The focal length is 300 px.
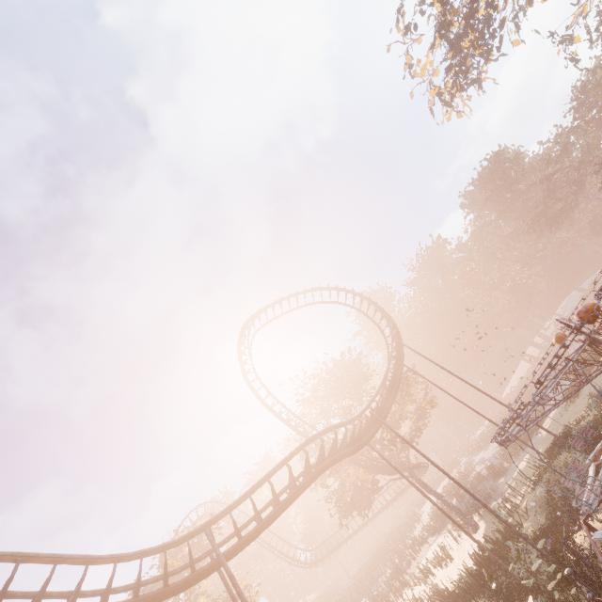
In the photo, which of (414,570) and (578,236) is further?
(578,236)

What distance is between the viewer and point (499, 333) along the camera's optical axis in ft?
209

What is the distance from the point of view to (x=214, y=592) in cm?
4803

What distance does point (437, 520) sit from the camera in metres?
32.2

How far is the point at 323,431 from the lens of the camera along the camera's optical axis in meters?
14.3

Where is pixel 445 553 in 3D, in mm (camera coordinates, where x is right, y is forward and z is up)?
(11662, 24312, -20400)

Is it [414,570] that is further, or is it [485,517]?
[414,570]

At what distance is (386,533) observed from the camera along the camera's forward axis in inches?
2080

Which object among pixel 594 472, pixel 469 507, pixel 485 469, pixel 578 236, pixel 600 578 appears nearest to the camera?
pixel 600 578

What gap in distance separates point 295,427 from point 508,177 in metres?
60.9

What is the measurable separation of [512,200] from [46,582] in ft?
245

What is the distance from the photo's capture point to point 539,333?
6469 cm

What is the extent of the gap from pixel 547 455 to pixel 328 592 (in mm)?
53921

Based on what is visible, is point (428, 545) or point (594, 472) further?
point (428, 545)

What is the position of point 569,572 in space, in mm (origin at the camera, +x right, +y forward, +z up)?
(8232, 9227, -8318)

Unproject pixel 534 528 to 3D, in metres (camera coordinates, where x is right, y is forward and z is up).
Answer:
(12.40, 15.97, -12.05)

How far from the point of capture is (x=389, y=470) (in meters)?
26.0

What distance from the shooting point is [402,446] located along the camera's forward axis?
33906 mm

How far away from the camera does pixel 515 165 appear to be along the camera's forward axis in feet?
182

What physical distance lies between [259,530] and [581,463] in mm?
15964

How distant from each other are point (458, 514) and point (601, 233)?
61.6 metres

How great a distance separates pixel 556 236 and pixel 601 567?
81.8m

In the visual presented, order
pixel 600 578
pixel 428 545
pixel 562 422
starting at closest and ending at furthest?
1. pixel 600 578
2. pixel 562 422
3. pixel 428 545
